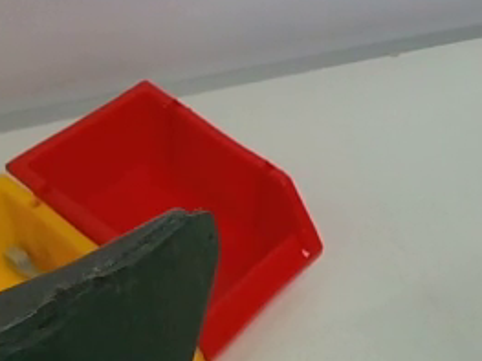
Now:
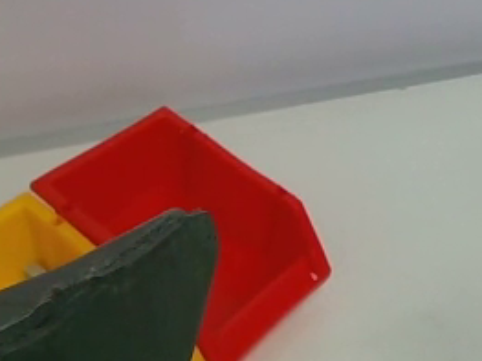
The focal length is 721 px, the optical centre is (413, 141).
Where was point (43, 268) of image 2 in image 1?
[25, 253]
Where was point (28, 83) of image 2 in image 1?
[3, 59]
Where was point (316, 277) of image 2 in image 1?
[307, 254]
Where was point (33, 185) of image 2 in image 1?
[9, 167]
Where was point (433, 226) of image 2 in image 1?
[428, 198]
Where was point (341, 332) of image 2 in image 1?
[335, 310]
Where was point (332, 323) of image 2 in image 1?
[325, 301]
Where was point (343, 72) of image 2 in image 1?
[333, 40]
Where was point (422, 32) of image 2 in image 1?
out of view
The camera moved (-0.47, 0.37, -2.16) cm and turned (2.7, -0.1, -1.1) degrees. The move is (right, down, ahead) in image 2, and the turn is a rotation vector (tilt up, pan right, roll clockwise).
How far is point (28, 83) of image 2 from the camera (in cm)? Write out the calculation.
Match in image 1: (3, 59)
Lens distortion: too large to triangulate
Depth ≈ 59.4 cm
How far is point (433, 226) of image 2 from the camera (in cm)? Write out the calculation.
Match in image 1: (428, 198)
Lens distortion: small
Without the rotation = (428, 198) rotated by (-2.7, 0.1, 1.1) degrees = (428, 233)
Shift in y = 233 - 226 = 7 px, too small to triangulate
Depth ≈ 64.6 cm
